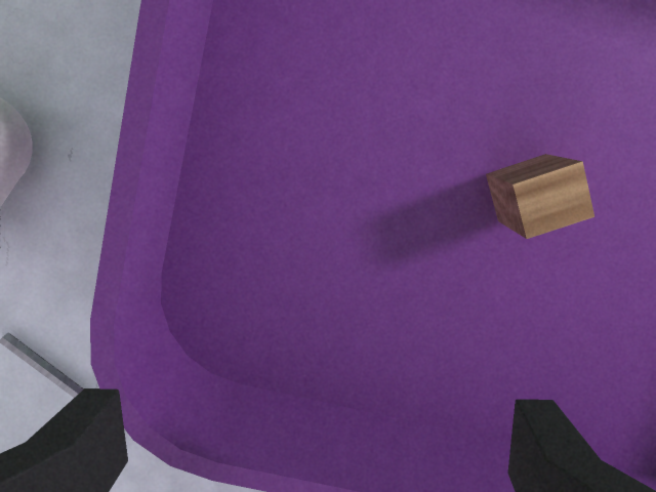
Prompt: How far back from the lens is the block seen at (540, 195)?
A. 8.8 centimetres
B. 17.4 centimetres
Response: B

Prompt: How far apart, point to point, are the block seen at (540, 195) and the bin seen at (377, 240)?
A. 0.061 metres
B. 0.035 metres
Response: A

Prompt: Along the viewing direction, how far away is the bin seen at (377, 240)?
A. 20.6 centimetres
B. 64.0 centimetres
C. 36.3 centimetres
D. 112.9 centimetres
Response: A

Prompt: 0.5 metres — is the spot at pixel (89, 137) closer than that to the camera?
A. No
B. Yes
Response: B

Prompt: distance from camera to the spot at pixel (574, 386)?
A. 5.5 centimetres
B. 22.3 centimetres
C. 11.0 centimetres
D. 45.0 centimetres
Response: B

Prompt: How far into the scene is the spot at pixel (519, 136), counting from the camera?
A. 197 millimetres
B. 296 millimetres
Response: A

